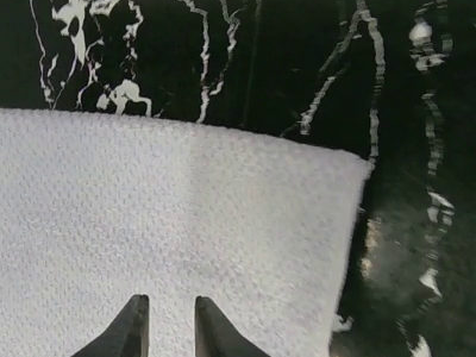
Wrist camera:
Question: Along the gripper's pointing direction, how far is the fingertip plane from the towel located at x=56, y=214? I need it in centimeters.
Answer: 10 cm

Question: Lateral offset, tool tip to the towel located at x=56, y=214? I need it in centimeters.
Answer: left by 6 cm

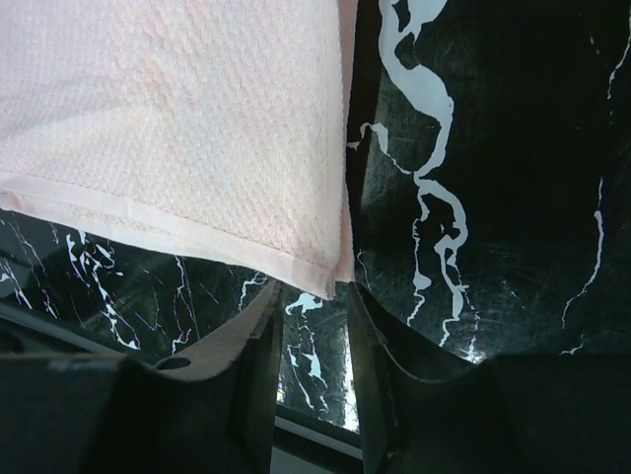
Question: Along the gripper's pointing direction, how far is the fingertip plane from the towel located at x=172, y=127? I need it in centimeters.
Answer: 6 cm

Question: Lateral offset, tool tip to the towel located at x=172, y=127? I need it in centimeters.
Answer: left by 6 cm

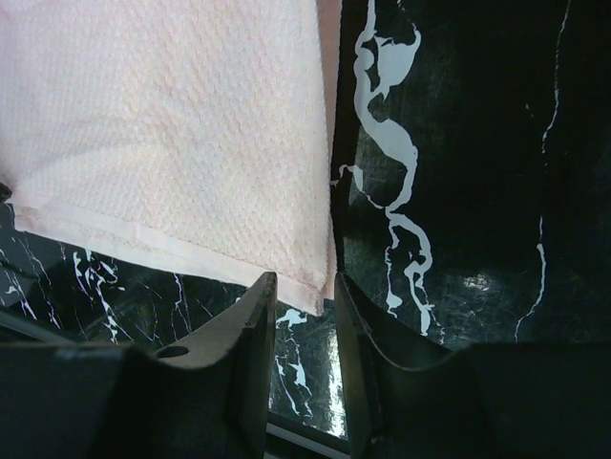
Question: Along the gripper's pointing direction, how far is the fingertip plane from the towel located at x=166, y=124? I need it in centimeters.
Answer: 7 cm

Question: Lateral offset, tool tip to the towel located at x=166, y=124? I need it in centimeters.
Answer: left by 7 cm

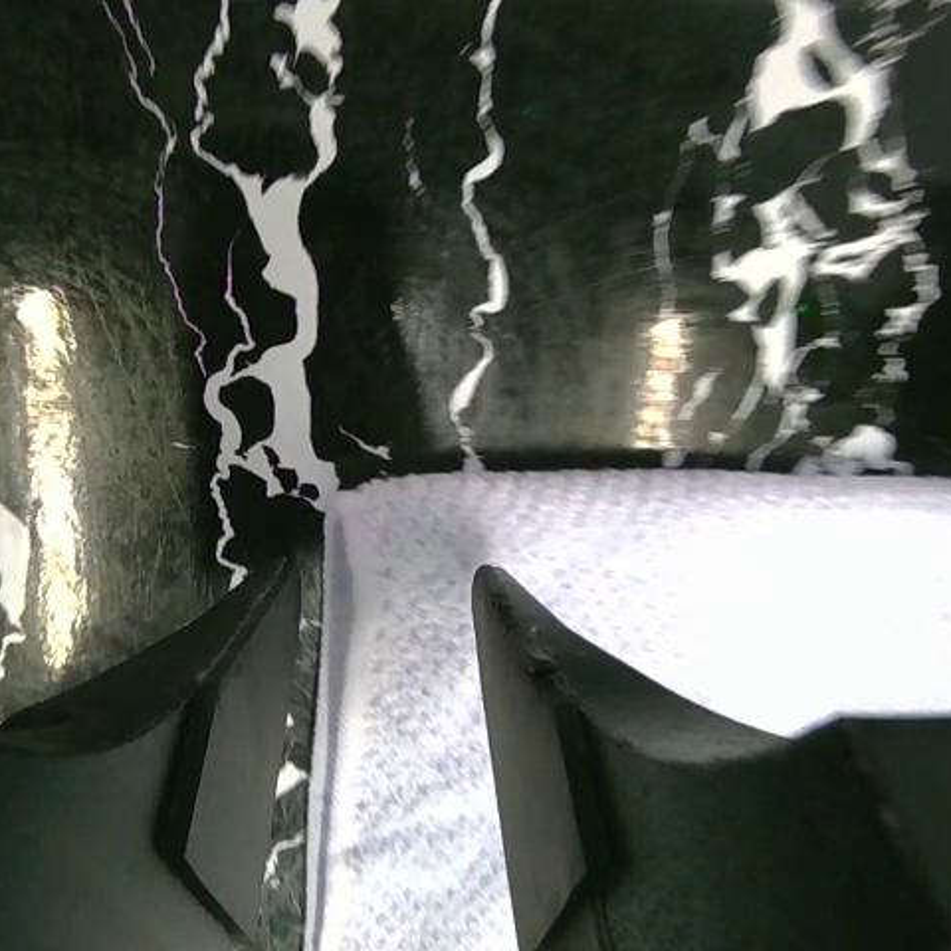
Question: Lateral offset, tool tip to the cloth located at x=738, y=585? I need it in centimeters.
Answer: right by 8 cm

